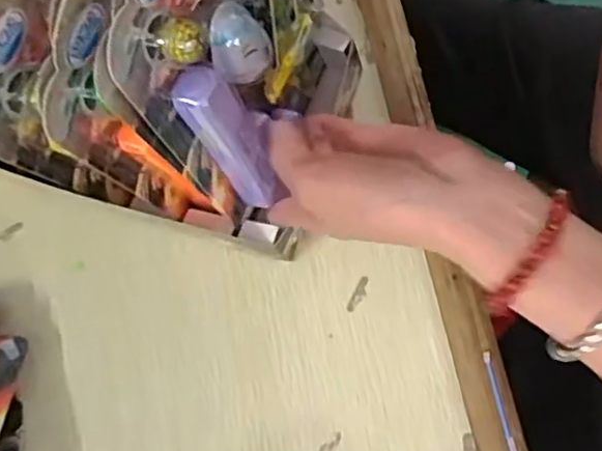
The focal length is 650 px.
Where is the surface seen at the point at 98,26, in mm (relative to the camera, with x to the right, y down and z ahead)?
(-83, -86, 296)

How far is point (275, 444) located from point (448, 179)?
0.22m

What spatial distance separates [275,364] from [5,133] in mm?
200

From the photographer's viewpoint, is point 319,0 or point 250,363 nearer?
point 250,363

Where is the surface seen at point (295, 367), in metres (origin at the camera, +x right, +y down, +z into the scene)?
(0.001, 0.086, 0.421)

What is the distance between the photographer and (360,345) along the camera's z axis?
1.357 feet

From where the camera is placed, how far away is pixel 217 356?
0.43 meters

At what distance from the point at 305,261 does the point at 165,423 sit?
0.12 metres

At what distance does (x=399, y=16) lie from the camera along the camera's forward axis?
453 mm

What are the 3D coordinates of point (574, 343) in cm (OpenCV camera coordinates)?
(11.8, 5.1, 26.7)

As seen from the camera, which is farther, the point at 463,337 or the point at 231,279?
the point at 231,279

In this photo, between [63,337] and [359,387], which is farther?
[63,337]

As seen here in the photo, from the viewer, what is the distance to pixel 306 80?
0.42 metres

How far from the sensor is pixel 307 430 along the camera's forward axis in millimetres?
408

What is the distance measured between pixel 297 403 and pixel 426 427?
0.08 metres

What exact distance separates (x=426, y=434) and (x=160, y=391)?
6.50 inches

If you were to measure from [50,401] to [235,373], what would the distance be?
0.363 ft

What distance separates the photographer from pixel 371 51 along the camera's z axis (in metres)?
0.46

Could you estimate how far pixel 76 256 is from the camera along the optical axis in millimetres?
468

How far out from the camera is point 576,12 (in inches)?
21.50

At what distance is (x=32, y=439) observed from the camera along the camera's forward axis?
1.442 feet
